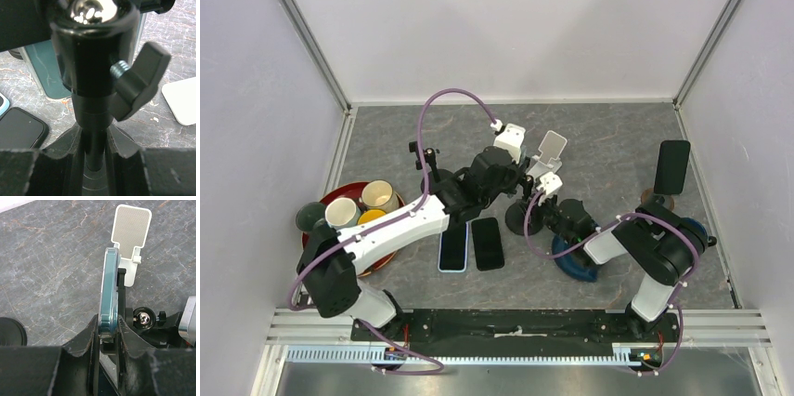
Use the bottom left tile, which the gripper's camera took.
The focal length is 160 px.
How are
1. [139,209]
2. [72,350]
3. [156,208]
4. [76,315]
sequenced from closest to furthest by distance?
[72,350], [139,209], [76,315], [156,208]

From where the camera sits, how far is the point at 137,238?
0.981ft

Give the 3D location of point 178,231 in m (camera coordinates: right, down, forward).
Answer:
(0.208, -0.174, 0.399)

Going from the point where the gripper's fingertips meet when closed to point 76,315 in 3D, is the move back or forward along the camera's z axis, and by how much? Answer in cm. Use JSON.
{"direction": "forward", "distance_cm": 21.2}

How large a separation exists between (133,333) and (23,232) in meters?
0.44

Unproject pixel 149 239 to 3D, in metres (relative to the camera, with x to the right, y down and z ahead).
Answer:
(0.131, -0.149, 0.398)

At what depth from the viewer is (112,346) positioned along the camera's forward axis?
158 millimetres

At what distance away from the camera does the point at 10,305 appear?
378mm

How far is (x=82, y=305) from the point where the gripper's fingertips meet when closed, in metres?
0.22

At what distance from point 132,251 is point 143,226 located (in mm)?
48

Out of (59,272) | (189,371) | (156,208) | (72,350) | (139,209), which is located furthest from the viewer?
(156,208)

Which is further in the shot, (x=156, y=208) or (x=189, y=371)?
(x=156, y=208)

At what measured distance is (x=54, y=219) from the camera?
1.418 feet

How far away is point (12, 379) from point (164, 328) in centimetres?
19.7

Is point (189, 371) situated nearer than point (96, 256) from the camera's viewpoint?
Yes

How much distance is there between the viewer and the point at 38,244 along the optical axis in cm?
41.5

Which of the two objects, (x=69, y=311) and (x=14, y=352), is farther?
(x=69, y=311)

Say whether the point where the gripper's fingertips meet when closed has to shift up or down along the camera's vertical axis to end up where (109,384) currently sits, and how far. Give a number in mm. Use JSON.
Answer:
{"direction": "down", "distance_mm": 149}

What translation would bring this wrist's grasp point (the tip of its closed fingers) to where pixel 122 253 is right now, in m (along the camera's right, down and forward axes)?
(0.039, -0.108, 0.168)

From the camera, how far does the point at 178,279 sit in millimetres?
365

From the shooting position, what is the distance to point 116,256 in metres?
0.14

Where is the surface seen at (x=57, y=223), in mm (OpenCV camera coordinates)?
(-106, -195, 428)

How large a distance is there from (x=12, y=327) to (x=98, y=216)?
34.2 centimetres

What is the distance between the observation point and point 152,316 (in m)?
0.21

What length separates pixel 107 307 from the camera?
4.71 inches

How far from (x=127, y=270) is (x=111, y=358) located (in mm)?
197
